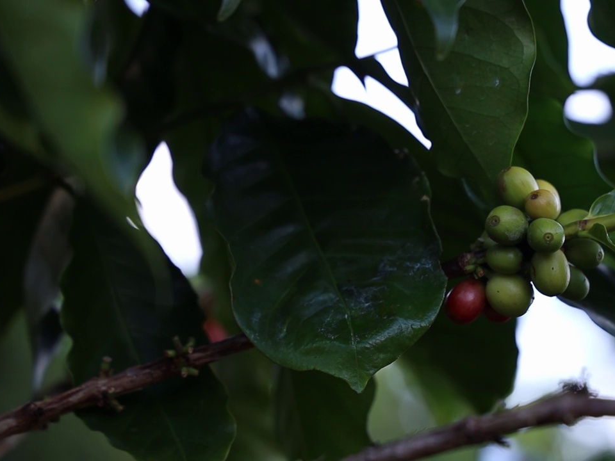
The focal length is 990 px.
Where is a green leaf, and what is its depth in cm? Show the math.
Pixel: (325, 244)
Edge pixels: (251, 111), (387, 364)
Size in the image = sqrt((387 - 251)^2 + (364 - 111)^2) = 287 px
True size ≈ 9.6 cm
Depth = focal length * true size / size in the image = 990 * 9.6 / 287 = 33.1 cm
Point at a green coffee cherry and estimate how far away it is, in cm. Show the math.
Pixel: (508, 294)
Edge pixels: (485, 283), (530, 303)
Size in the image = sqrt((530 - 485)^2 + (303 - 283)^2) = 49 px
True size ≈ 1.5 cm
Depth = focal length * true size / size in the image = 990 * 1.5 / 49 = 30.3 cm
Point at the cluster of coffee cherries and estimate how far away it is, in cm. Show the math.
Pixel: (523, 253)
Edge pixels: (467, 323), (560, 203)
Size in the image = sqrt((560 - 467)^2 + (323 - 203)^2) = 152 px
True size ≈ 4.7 cm
Depth = focal length * true size / size in the image = 990 * 4.7 / 152 = 30.6 cm
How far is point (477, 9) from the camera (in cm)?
31.3
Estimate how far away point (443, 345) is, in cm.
41.4
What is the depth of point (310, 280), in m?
0.324
